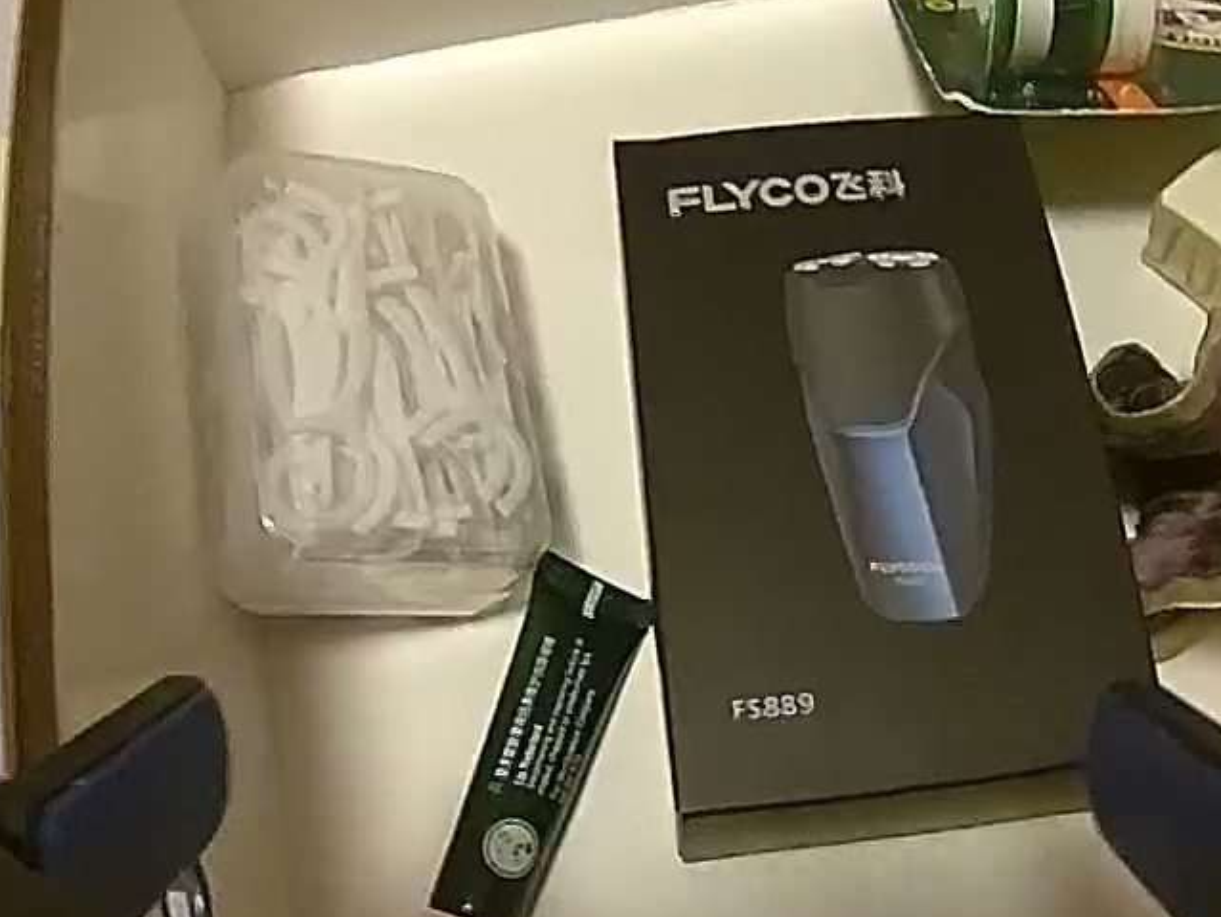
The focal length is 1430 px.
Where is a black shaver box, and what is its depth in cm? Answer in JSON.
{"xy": [894, 579], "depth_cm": 22.1}
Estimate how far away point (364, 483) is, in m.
0.24
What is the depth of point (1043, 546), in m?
0.22
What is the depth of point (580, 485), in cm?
27.9
